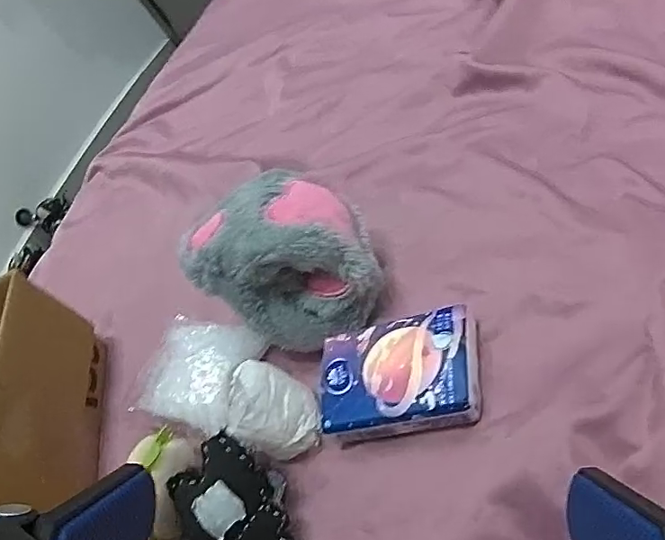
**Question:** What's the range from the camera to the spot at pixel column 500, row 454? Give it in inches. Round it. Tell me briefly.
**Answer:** In camera coordinates, the spot at pixel column 500, row 454 has a depth of 10 inches.

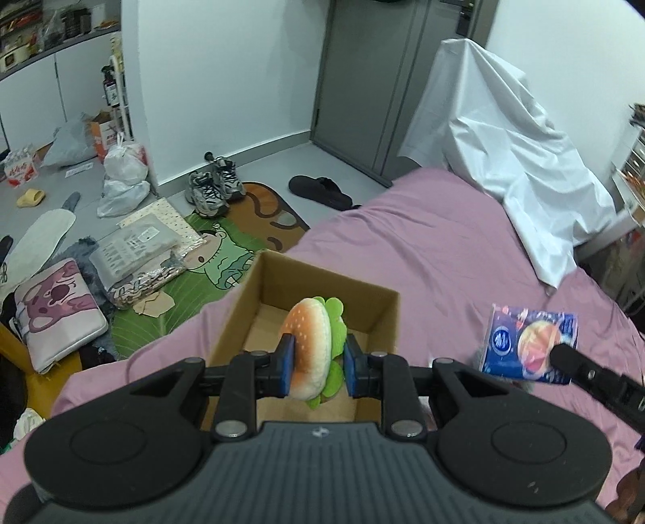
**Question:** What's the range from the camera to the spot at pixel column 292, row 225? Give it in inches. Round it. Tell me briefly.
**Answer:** In camera coordinates, the spot at pixel column 292, row 225 has a depth of 44 inches.

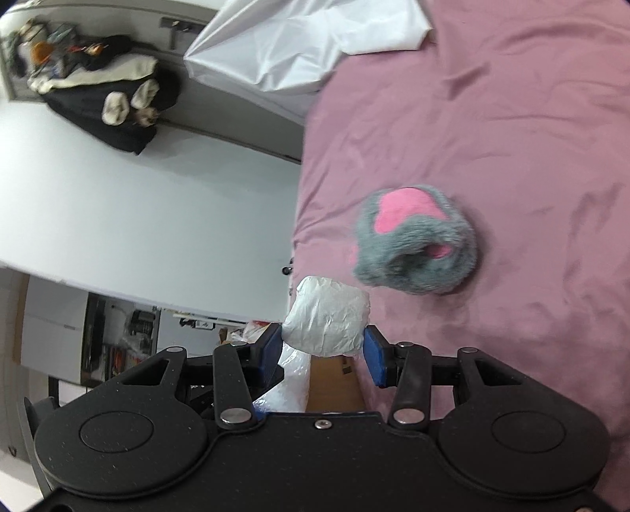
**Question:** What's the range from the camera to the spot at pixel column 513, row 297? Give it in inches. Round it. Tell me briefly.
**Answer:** In camera coordinates, the spot at pixel column 513, row 297 has a depth of 6 inches.

